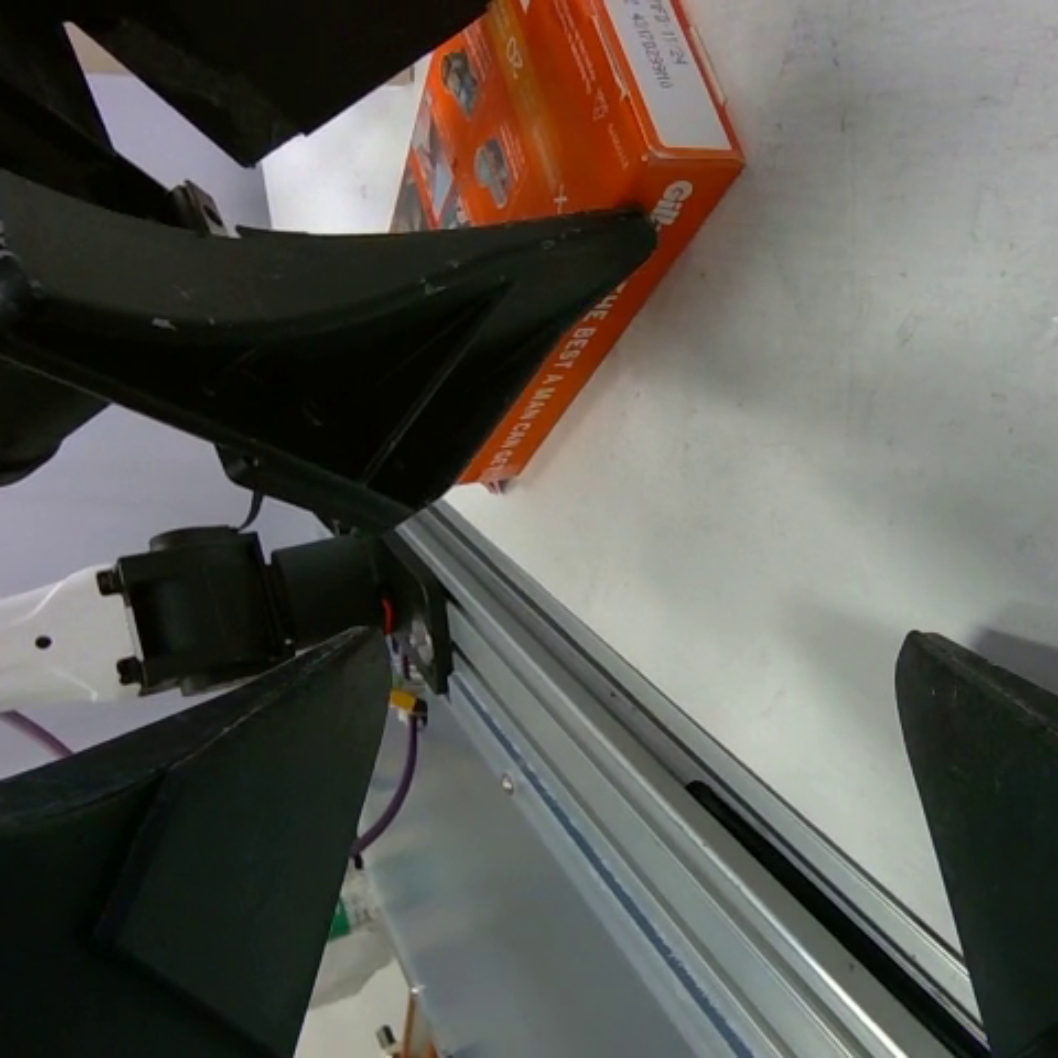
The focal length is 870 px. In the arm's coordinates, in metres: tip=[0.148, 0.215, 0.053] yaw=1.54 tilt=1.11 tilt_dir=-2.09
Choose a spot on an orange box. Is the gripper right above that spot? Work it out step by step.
Orange box: at (567, 104)
Going straight down, the gripper lands at: (858, 567)
Gap right in the image ≈ -0.076 m
Gap up in the image ≈ 0.084 m
Image right, in the arm's axes = (cos(yaw), sin(yaw)) = (cos(1.54), sin(1.54)) = (0.031, 1.000)
Image up, in the arm's axes = (-sin(yaw), cos(yaw)) = (-1.000, 0.031)
Move = gap right × image right + gap up × image up = -0.076 × (0.031, 1.000) + 0.084 × (-1.000, 0.031) = (-0.086, -0.073) m
Target = tip + move = (0.148, 0.215) + (-0.086, -0.073) = (0.062, 0.142) m
Length of the move = √((-0.086)² + (-0.073)²) = 0.113 m
Lined up (within 0.02 m)? 0.113 ≥ 0.02, so no
